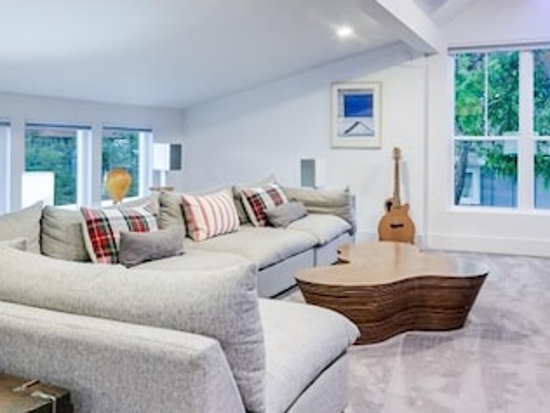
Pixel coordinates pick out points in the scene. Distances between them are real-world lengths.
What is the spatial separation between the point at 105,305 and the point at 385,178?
4.82 metres

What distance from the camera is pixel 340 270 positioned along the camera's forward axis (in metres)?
3.50

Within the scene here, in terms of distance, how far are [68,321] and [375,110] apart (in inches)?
195

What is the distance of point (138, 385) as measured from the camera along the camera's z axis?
1.54m

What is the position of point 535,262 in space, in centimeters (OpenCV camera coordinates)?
(248, 53, 523)

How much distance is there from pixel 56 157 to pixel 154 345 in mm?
4513

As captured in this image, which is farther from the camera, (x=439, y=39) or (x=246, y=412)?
(x=439, y=39)

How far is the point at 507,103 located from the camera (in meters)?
5.70

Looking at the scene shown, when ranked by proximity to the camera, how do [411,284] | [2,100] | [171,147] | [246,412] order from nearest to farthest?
[246,412]
[411,284]
[2,100]
[171,147]

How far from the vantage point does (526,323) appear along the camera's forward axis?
11.4 feet

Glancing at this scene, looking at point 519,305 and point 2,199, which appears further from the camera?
point 2,199

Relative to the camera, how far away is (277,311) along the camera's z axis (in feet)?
7.75

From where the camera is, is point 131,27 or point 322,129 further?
point 322,129

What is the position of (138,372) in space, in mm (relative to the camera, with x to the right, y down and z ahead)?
(-333, 407, 1530)

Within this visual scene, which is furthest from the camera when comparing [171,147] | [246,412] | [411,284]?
[171,147]

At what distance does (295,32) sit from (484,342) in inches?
124

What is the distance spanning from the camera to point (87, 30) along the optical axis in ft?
12.9

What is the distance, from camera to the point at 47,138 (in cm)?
548

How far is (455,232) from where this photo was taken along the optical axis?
590 cm

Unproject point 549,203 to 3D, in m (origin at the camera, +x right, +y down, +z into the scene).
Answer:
(2.83, -0.04, 5.60)

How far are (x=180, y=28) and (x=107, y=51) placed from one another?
0.58 metres

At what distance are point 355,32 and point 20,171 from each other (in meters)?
3.25

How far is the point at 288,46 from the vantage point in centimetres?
541
